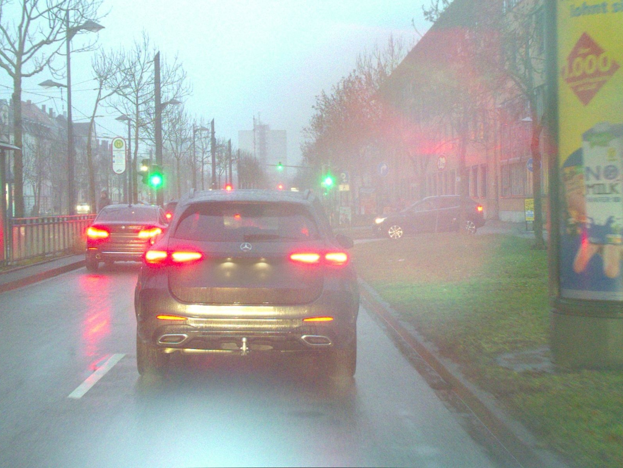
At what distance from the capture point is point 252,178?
1030 cm

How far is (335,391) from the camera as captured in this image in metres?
10.3

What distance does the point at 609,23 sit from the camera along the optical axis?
1080 cm

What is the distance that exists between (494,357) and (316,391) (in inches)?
98.6

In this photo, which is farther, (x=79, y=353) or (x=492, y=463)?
(x=79, y=353)

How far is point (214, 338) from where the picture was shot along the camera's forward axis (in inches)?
403

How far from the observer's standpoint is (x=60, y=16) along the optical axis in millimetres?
29056

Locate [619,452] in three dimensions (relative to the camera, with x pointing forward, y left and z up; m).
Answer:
(7.28, -1.67, -1.18)

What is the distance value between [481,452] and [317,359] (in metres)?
2.32

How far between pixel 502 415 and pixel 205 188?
2.90m

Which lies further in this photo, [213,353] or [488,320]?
[488,320]

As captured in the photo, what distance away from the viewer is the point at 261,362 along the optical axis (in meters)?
10.3

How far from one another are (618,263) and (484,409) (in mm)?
2123

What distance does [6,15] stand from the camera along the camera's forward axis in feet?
100.0

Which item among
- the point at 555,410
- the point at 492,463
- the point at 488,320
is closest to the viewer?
the point at 492,463

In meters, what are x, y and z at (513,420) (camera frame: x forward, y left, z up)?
(8.94, -1.35, -1.24)

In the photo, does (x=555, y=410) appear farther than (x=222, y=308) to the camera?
No

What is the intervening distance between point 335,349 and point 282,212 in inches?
44.4

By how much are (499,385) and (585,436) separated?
255 centimetres

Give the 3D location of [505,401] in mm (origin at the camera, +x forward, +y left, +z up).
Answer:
(9392, -1361, -1164)

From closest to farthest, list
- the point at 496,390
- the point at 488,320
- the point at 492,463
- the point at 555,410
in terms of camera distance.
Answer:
the point at 492,463, the point at 555,410, the point at 496,390, the point at 488,320

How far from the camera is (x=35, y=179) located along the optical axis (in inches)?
1194

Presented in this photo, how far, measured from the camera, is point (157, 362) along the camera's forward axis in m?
10.2
